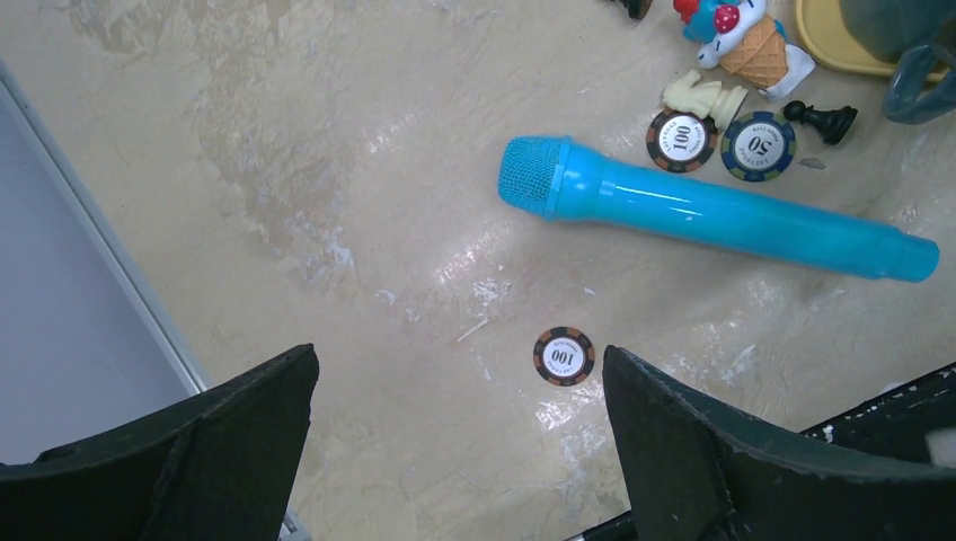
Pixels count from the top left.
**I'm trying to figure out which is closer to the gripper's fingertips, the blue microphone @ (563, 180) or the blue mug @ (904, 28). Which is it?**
The blue microphone

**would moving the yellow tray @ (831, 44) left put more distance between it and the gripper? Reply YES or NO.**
NO

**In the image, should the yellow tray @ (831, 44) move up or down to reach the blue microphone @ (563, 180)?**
Down

